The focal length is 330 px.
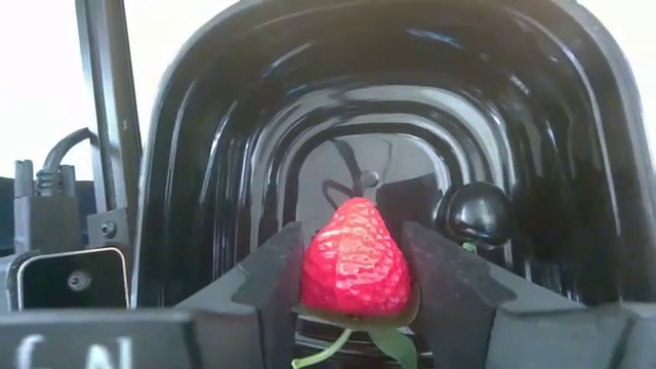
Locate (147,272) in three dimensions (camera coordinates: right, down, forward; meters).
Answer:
(-0.066, 0.032, 0.121)

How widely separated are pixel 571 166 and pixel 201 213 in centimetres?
13.7

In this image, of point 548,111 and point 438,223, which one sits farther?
point 438,223

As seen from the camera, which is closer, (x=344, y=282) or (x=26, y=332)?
(x=26, y=332)

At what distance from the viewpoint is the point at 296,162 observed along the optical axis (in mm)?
154

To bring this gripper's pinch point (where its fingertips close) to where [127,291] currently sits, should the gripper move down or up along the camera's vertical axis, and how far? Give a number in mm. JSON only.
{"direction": "down", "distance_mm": 30}

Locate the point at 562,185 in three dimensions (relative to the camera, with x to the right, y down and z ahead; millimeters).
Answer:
(77, 0, 108)

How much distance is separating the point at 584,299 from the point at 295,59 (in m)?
0.130

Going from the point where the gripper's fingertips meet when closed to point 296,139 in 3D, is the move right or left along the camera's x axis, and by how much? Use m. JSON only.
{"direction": "left", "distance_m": 0.024}

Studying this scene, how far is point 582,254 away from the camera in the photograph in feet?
0.336

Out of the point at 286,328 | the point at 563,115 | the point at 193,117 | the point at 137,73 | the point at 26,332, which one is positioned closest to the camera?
the point at 26,332

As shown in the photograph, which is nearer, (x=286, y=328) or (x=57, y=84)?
(x=286, y=328)

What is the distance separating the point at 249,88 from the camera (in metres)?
0.139

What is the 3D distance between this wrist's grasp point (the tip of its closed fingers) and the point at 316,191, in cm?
4.8

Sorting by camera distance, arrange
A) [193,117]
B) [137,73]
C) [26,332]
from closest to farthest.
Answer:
[26,332]
[193,117]
[137,73]

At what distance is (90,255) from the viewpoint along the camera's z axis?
14.1 cm

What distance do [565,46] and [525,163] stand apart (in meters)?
0.042

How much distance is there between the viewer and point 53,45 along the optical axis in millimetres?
195

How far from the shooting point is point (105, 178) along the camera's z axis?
0.175 metres

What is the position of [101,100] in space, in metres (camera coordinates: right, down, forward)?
(-0.125, -0.047, 0.182)

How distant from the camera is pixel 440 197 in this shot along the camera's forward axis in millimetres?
139

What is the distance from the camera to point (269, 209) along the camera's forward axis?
0.509 ft

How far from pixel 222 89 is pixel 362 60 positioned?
0.189ft

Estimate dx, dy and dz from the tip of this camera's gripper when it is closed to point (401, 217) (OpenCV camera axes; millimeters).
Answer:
(21, -5, 32)

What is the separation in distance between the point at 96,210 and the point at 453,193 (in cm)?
17.6

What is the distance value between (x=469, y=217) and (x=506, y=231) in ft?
0.047

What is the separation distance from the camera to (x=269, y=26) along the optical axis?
11.7 centimetres
